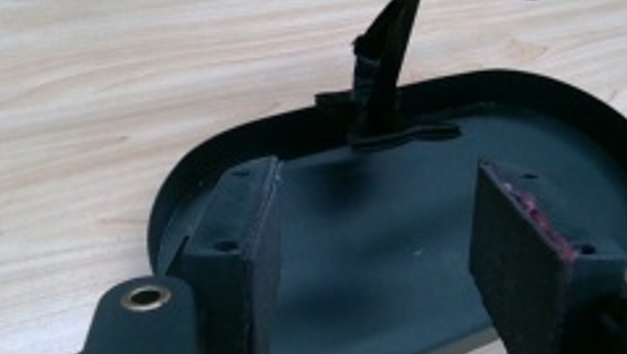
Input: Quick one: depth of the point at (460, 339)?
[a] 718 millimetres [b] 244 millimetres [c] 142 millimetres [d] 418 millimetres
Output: [b] 244 millimetres
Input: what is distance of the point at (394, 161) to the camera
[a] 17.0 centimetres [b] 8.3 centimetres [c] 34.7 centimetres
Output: [c] 34.7 centimetres
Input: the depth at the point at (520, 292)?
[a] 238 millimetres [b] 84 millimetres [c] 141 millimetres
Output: [b] 84 millimetres
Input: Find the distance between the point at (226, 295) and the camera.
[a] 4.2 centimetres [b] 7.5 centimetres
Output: [b] 7.5 centimetres
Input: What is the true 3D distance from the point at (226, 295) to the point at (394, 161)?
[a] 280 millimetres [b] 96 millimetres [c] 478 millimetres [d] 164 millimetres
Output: [a] 280 millimetres
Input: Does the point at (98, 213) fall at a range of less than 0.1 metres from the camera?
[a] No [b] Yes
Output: [a] No
